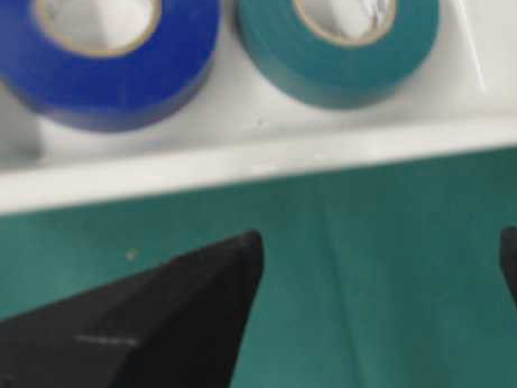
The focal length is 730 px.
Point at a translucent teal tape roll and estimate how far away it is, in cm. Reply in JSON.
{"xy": [322, 65], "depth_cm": 24.8}
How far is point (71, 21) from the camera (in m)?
0.23
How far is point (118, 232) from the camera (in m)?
0.24
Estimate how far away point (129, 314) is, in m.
0.10
